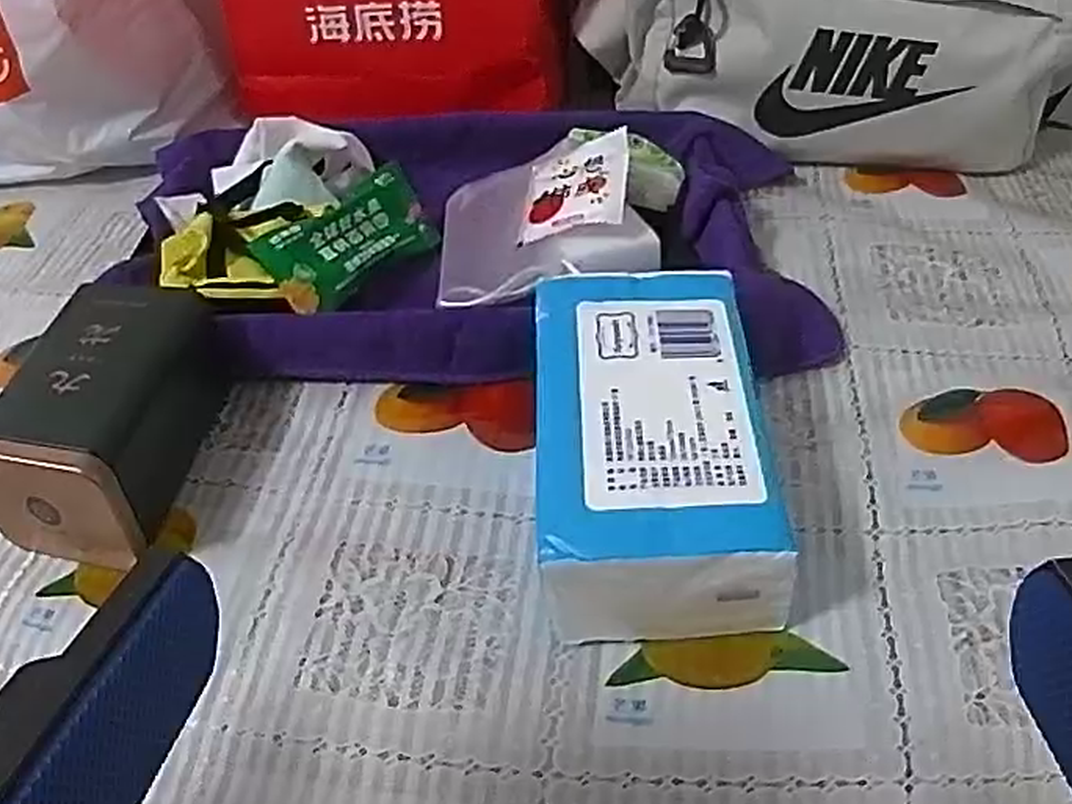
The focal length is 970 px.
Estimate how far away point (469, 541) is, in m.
0.39
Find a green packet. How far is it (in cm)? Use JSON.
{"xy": [322, 257], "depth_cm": 47.7}
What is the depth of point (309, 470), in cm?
41.9
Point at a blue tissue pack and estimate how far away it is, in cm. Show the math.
Position in the image: (660, 511)
Opposite edges: (537, 461), (770, 450)
Span in pixels = √((770 - 537)² + (461 - 450)²) = 233 px
Physical span ≈ 8.6 cm
Distance = focal length × physical span / span in pixels = 970 × 8.6 / 233 = 35.8 cm
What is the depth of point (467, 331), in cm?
44.9
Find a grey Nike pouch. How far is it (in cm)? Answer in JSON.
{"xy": [834, 16], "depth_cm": 57.7}
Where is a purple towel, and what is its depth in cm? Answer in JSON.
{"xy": [391, 334], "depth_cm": 44.6}
